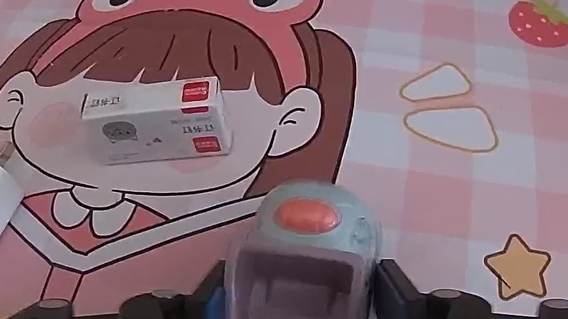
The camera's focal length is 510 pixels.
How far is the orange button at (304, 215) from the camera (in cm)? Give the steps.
Actual size ≈ 1.6 cm
Edge pixels: (275, 214), (339, 217)
Size in pixels = √((339 - 275)² + (217 - 214)²) = 64 px
Depth = focal length × actual size / size in pixels = 510 × 1.6 / 64 = 12.8 cm
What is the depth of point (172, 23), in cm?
25.2
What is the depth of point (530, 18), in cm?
24.0
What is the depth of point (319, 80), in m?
0.222
